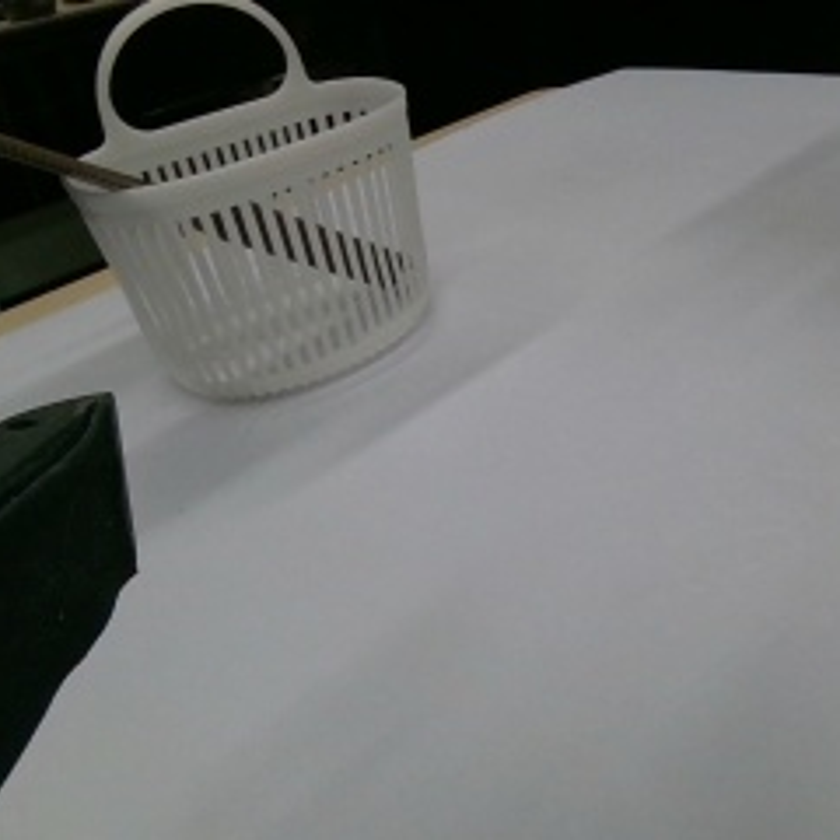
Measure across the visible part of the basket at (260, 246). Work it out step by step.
True size ≈ 12.7 cm
Edge pixels: (81, 214), (411, 174)
Size in pixels = √((411 − 81)² + (214 − 174)²) = 332 px
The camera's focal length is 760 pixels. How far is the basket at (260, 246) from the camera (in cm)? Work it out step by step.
Depth = focal length × true size ÷ size in pixels = 760 × 12.7 ÷ 332 = 29.1 cm
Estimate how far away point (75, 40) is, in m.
1.00
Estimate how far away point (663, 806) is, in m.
0.16
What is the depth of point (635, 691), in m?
0.18
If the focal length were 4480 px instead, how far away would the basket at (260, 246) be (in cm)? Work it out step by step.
Depth = focal length × true size ÷ size in pixels = 4480 × 12.7 ÷ 332 = 171.4 cm
